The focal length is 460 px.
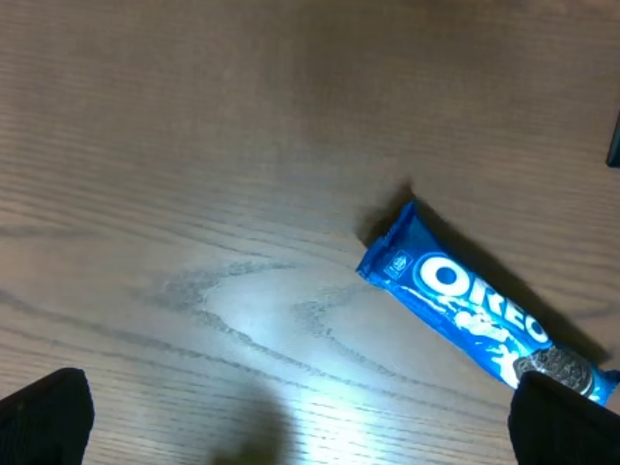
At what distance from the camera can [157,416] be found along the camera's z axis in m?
0.327

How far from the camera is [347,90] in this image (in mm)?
296

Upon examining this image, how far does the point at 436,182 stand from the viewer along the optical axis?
30.2cm

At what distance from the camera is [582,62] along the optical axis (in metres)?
0.290

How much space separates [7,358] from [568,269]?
398 millimetres

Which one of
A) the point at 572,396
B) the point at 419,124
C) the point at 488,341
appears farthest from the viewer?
the point at 419,124

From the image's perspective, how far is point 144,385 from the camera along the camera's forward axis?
0.324 m

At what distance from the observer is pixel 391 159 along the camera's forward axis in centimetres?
30.1

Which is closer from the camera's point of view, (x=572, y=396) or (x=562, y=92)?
(x=572, y=396)

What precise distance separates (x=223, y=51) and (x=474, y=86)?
0.163 meters

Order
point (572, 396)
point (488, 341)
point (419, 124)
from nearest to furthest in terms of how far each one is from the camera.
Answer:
point (572, 396) → point (488, 341) → point (419, 124)

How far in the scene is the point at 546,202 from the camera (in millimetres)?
301

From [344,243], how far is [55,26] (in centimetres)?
24.0

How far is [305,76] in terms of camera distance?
29.6 cm

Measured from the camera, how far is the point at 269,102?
29.8 cm

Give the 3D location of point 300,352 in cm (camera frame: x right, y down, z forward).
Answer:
(-0.7, 8.4, 31.8)

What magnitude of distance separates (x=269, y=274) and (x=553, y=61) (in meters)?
0.227

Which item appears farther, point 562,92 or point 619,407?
point 619,407

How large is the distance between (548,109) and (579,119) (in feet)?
0.068

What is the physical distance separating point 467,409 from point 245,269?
18.1cm

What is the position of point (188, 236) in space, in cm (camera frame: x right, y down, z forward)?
(-8.3, 0.2, 31.0)

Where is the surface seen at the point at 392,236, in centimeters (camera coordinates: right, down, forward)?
(4.9, 0.2, 27.9)

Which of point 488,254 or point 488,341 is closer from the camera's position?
point 488,341
